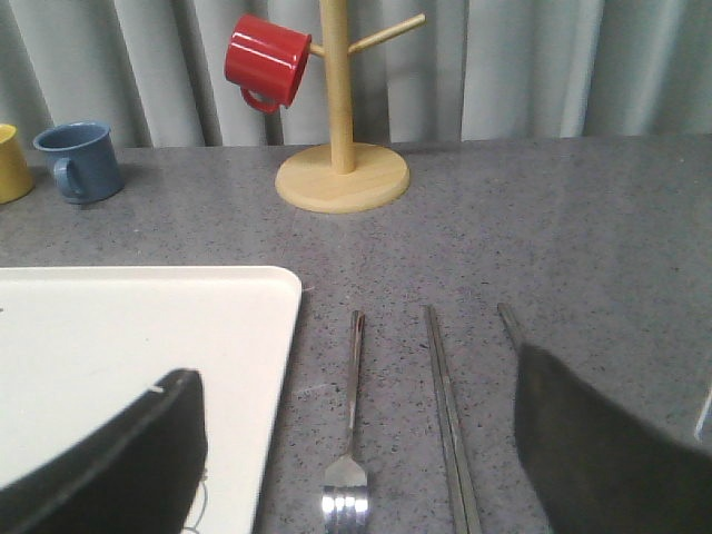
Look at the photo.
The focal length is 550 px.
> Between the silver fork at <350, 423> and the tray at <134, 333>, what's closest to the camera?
The silver fork.
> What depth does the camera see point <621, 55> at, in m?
~0.633 m.
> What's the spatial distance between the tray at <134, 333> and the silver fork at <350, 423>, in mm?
~187 mm.
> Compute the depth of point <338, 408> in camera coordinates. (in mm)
~353 mm.
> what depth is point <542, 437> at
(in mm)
~104 mm.
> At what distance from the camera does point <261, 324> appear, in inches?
~16.5 in.
